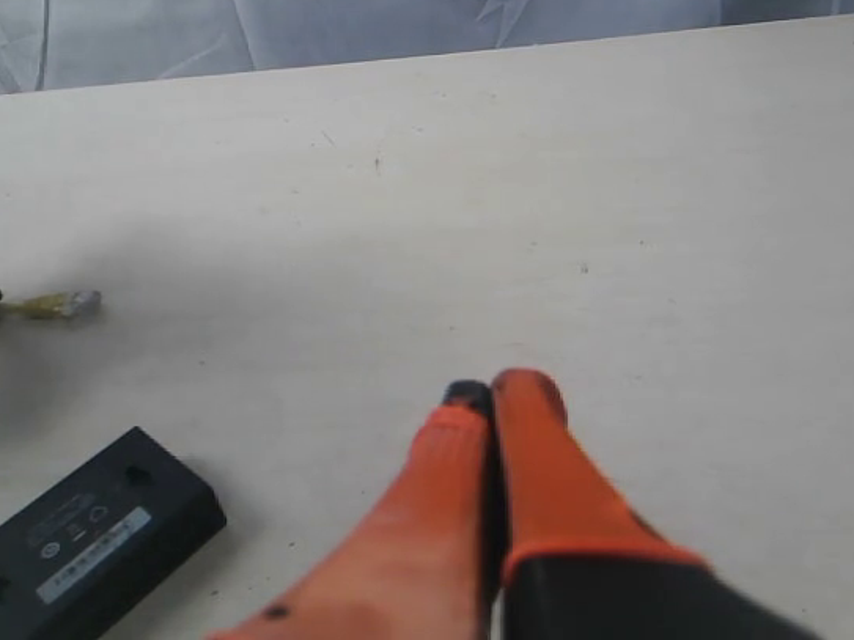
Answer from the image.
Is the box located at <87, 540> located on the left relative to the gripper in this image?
yes
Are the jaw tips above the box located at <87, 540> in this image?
Yes.
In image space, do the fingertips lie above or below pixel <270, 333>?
The fingertips appear below pixel <270, 333> in the 2D image.
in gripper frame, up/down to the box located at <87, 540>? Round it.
Should be 13 centimetres down.
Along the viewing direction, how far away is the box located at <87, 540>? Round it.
Roughly 28 centimetres.
